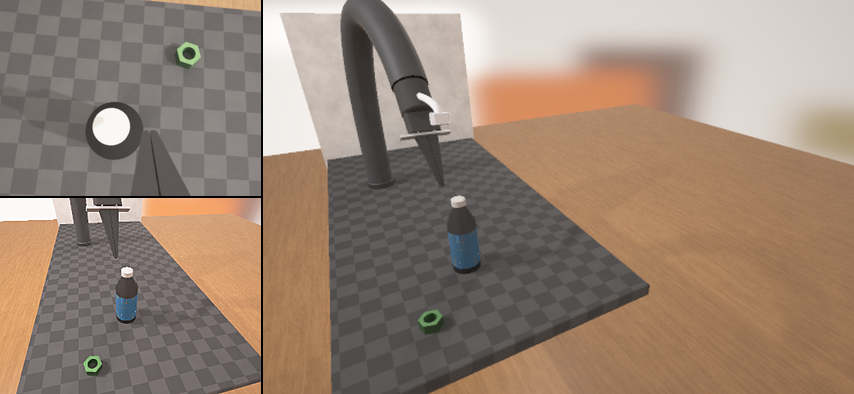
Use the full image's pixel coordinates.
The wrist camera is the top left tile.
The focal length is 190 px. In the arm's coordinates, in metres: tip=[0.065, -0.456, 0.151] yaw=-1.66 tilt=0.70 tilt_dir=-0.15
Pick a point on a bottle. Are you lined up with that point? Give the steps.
Bottle: at (114, 130)
Going straight down, the gripper lands at: (139, 135)
Gap right in the image ≈ -0.024 m
Gap up in the image ≈ 0.003 m
Image right, in the arm's axes = (cos(yaw), sin(yaw)) = (cos(-1.66), sin(-1.66)) = (-0.089, -0.996)
Image up, in the arm's axes = (-sin(yaw), cos(yaw)) = (0.996, -0.089)
Move = gap right · image right + gap up · image up = -0.024 · (-0.089, -0.996) + 0.003 · (0.996, -0.089) = (0.005, 0.024) m
Goal = tip + move = (0.065, -0.456) + (0.005, 0.024) = (0.070, -0.432) m
Distance to move = √(0.005² + 0.024²) = 0.025 m
Lined up (within 0.02 m)? 0.025 ≥ 0.02, so no
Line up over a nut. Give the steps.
Nut: at (191, 51)
Going straight down, the gripper lands at: (139, 135)
Gap right in the image ≈ 0.111 m
Gap up in the image ≈ 0.151 m
Image right, in the arm's axes = (cos(yaw), sin(yaw)) = (cos(-1.66), sin(-1.66)) = (-0.089, -0.996)
Image up, in the arm's axes = (-sin(yaw), cos(yaw)) = (0.996, -0.089)
Move = gap right · image right + gap up · image up = 0.111 · (-0.089, -0.996) + 0.151 · (0.996, -0.089) = (0.141, -0.124) m
Goal = tip + move = (0.065, -0.456) + (0.141, -0.124) = (0.206, -0.580) m
Distance to move = √(0.141² + (-0.124)²) = 0.188 m
Already lined up (within 0.02 m)? 0.188 ≥ 0.02, so no
